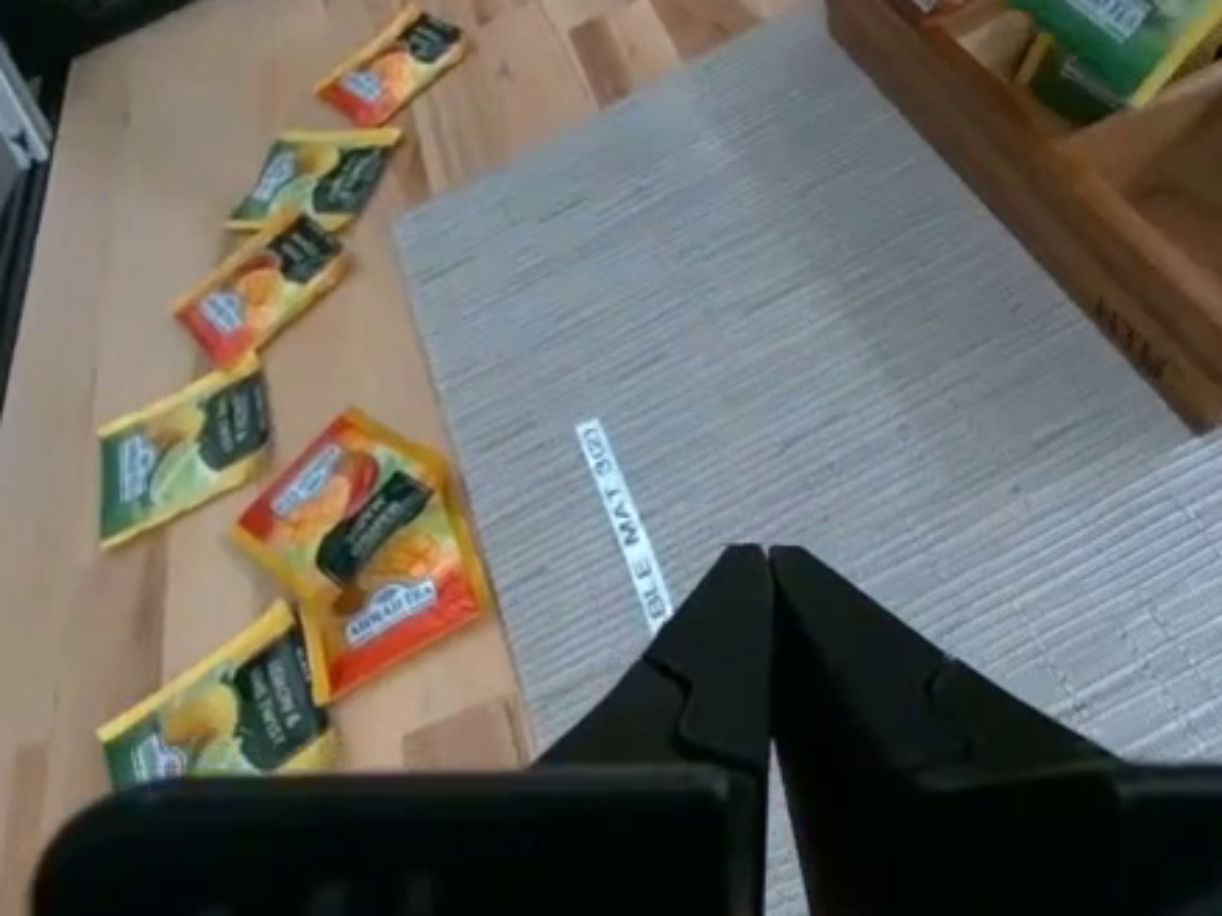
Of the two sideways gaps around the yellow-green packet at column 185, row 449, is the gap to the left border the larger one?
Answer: No.
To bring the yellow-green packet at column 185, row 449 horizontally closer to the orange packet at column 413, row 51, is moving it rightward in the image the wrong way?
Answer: No.
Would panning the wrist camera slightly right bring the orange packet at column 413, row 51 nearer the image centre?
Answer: No.
